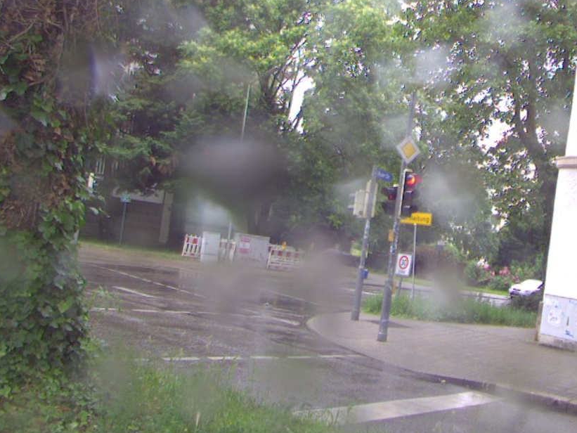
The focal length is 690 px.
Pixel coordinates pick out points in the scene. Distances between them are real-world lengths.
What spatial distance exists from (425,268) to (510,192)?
33.5 meters

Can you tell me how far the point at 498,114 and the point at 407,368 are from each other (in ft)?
41.2

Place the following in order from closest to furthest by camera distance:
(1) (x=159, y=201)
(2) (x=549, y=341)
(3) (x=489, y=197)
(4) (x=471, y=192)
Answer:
1. (2) (x=549, y=341)
2. (4) (x=471, y=192)
3. (3) (x=489, y=197)
4. (1) (x=159, y=201)

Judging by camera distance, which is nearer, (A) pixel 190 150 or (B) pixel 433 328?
(B) pixel 433 328

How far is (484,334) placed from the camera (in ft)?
49.1

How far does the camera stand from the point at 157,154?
110 ft

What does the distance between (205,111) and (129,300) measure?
70.3 ft

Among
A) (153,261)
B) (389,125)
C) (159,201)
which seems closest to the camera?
(153,261)

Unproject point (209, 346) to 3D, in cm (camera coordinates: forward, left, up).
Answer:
(986, 108, -175)

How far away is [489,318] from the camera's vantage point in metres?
18.4

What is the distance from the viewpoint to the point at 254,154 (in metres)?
35.2

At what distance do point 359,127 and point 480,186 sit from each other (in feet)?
52.4

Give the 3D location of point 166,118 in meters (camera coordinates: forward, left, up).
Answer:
(34.42, 5.63, 4.44)

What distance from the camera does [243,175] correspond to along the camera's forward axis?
3618 centimetres

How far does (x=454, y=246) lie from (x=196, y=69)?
2950 cm

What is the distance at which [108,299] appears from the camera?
5983mm

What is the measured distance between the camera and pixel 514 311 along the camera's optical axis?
2338 centimetres

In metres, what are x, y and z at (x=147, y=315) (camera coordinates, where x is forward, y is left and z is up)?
(12.13, 2.32, -1.62)

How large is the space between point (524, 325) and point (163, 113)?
21.2 metres

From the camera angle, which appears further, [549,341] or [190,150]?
[190,150]

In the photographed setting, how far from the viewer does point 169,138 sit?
111 feet

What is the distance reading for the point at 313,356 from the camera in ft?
33.8

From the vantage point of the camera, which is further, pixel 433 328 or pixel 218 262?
pixel 218 262
